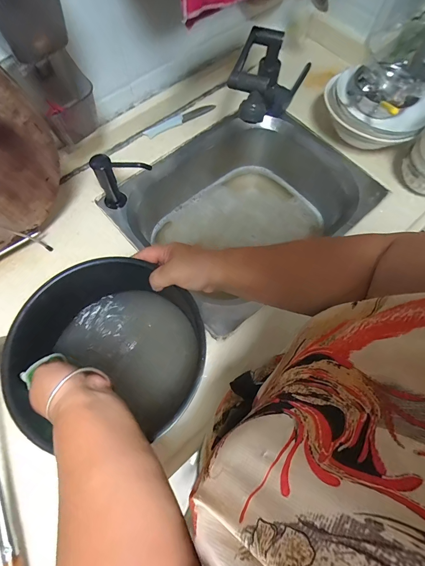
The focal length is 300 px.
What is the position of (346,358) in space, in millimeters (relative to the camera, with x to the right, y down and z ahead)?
(107, 60, 236)

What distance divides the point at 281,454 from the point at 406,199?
65.4cm

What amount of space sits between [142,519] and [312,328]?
21.4cm

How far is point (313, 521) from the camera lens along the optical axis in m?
0.153

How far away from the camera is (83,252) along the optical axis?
0.591m

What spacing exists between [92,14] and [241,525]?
73.0cm

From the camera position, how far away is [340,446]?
0.184 m

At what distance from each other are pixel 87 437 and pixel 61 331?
9.80 inches

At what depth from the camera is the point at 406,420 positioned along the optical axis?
7.11 inches

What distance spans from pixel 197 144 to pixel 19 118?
43.7cm

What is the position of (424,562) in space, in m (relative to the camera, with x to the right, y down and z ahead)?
(0.082, 0.109, 0.115)

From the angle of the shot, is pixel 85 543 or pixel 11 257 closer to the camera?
pixel 85 543

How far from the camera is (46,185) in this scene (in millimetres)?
492

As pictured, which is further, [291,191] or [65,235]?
[291,191]

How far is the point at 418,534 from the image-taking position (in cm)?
12.4

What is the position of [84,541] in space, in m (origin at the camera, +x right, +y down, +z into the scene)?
(-0.088, 0.179, 0.204)

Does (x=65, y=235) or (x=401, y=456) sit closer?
(x=401, y=456)

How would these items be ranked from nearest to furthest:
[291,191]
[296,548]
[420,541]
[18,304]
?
[420,541] < [296,548] < [18,304] < [291,191]

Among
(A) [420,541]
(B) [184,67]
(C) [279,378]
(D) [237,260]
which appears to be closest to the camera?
(A) [420,541]

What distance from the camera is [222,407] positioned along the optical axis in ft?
1.304

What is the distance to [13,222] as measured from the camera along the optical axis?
20.18 inches

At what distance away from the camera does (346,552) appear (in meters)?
0.133

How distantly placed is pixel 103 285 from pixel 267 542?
408mm
